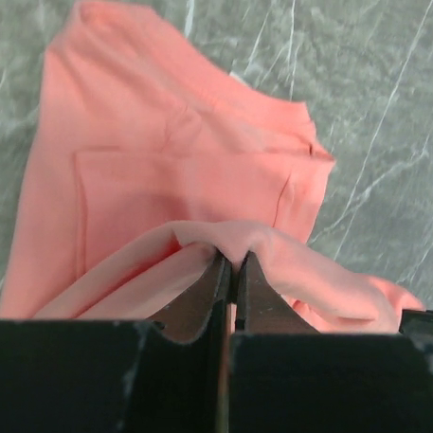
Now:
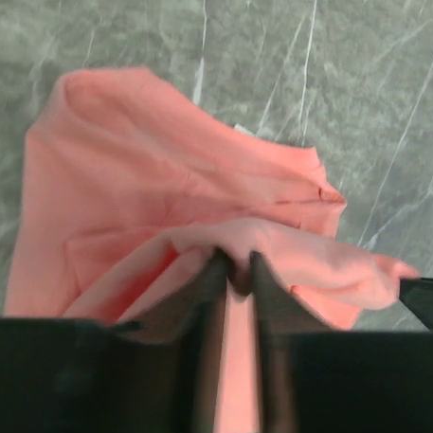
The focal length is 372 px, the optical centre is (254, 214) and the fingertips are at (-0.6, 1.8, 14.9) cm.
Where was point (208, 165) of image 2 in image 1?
[205, 104]
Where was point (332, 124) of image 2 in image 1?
[320, 69]
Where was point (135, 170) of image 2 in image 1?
[137, 93]
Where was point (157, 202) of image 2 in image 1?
[158, 129]
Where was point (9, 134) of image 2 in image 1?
[19, 37]
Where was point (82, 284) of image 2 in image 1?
[89, 197]
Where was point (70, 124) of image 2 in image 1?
[83, 43]
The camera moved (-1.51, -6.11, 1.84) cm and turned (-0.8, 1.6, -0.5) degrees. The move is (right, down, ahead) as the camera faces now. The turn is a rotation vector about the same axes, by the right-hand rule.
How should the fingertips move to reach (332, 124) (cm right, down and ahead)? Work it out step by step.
Same point in image 1: (320, 69)
Lens distortion: small
With the camera's turn undone = (320, 69) rotated by (0.8, -1.6, 0.5) degrees = (311, 64)
Parallax in y = 64 − 124 = -60 px
Pixels from centre = 64 − 214 = -150 px
Depth = (focal length × move down − pixels from centre × move ahead) / parallax = (372 × (-6.11) − (-150) × 1.84) / (-60) = (-2272.92 − (-276)) / (-60) = -1996.92 / (-60) = 33.3 cm
Right of the camera = (x − centre x) × depth / focal length = (332 − 254) × 33.3 / 372 = 7.0 cm
Down from the camera = (y − centre y) × depth / focal length = (124 − 214) × 33.3 / 372 = -8.1 cm
From the fingertips = (right, down, depth) − fingertips = (7.0, -8.1, 33.3) − (-0.6, 1.8, 14.9) = (7.6, -9.9, 18.4) cm
Would closing now pinch that exact spot? no
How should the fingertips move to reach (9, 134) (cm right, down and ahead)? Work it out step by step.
Same point in image 1: (19, 37)
Lens distortion: small
With the camera's turn undone = (19, 37) rotated by (0.8, -1.6, 0.5) degrees = (4, 25)
Parallax in y = 25 − 134 = -109 px
Pixels from centre = 25 − 214 = -189 px
Depth = (focal length × move down − pixels from centre × move ahead) / parallax = (372 × (-6.11) − (-189) × 1.84) / (-109) = (-2272.92 − (-347.76)) / (-109) = -1925.16 / (-109) = 17.7 cm
Right of the camera ≈ -11.8 cm
Down from the camera ≈ -3.9 cm
From the fingertips = (right, down, depth) − fingertips = (-11.8, -3.9, 17.7) − (-0.6, 1.8, 14.9) = (-11.2, -5.7, 2.8) cm
Would closing now pinch that exact spot? no
